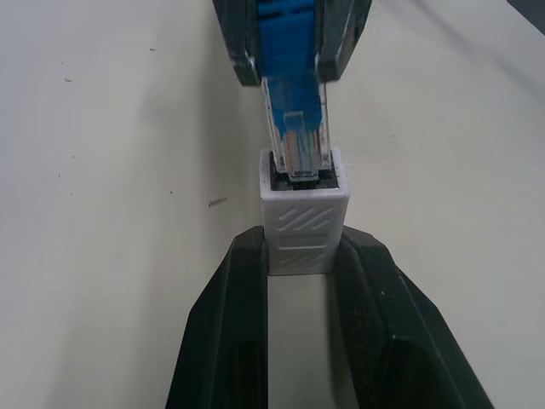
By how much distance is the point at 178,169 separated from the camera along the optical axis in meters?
0.127

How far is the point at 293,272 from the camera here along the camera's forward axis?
0.097 m

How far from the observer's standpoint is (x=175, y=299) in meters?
0.095

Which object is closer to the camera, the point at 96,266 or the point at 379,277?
the point at 379,277

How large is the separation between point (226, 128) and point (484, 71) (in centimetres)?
12.8

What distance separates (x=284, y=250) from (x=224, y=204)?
0.036 meters

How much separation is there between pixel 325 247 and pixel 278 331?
26 millimetres

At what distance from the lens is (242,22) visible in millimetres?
61

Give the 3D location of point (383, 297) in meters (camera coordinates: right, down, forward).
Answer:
(0.021, 0.018, 0.064)

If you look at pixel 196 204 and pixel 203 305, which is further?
pixel 196 204

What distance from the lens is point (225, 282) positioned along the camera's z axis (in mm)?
68

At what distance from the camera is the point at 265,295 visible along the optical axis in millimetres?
67

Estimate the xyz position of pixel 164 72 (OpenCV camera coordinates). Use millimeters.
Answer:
(-55, -68, 170)

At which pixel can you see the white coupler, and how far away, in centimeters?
[304, 222], 8.1 centimeters

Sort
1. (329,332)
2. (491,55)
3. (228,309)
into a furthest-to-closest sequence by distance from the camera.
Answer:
1. (491,55)
2. (329,332)
3. (228,309)

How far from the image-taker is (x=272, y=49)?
0.064 m

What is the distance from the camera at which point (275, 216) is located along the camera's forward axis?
0.258 feet

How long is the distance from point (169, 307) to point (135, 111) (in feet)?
0.322
